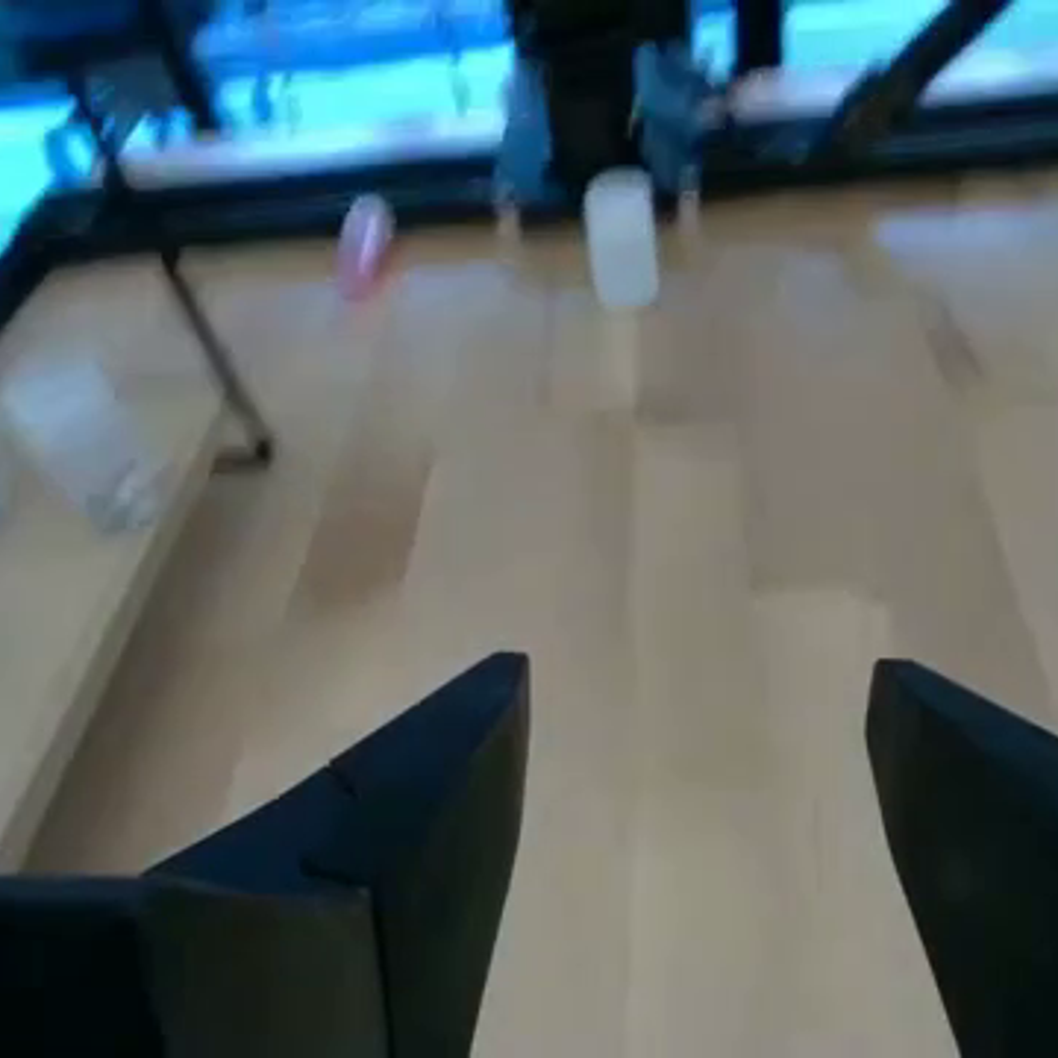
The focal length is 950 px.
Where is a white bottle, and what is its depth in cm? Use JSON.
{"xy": [618, 201], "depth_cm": 45.8}
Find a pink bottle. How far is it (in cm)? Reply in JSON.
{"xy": [368, 216], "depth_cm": 56.2}
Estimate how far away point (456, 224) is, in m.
0.585
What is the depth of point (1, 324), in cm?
56.4
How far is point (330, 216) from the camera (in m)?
0.587
